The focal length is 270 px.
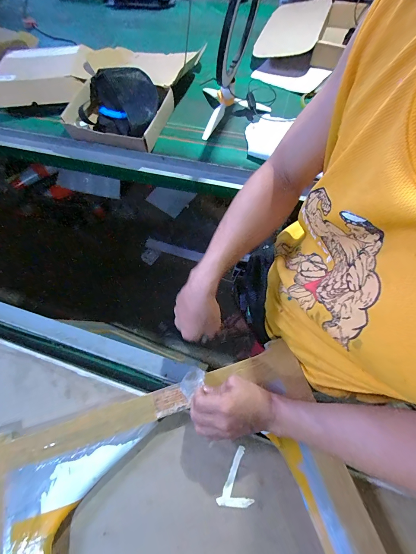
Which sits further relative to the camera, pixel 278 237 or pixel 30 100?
pixel 30 100

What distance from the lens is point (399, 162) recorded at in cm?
19.8

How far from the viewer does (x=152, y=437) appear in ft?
1.51

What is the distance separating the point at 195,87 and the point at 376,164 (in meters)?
0.82

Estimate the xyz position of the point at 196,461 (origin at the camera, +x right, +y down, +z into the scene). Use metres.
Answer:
(-0.022, 0.285, 0.449)

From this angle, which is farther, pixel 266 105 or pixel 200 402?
pixel 266 105

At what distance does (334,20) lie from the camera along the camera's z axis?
0.86 meters

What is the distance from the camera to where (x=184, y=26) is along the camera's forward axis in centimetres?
111.5

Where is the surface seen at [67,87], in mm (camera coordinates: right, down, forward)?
(-429, -580, 726)

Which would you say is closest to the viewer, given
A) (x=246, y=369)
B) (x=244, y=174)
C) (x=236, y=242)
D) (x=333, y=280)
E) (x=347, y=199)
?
(x=347, y=199)

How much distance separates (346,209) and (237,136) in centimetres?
59.7

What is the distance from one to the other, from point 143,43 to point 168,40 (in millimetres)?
138

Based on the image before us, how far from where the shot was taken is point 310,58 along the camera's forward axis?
79.9 cm

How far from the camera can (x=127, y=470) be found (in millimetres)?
448

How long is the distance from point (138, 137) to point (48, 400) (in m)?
0.63

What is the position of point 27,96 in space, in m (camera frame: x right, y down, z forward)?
(-0.544, -0.545, 0.712)

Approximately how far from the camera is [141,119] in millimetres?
686

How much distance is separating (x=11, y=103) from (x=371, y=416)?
1.11 m

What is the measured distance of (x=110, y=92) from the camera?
0.70 m

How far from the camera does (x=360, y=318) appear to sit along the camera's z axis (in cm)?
24.2

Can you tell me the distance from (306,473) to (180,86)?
3.507ft

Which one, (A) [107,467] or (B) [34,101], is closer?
(A) [107,467]

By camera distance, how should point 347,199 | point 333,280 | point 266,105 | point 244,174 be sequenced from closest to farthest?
point 347,199
point 333,280
point 244,174
point 266,105
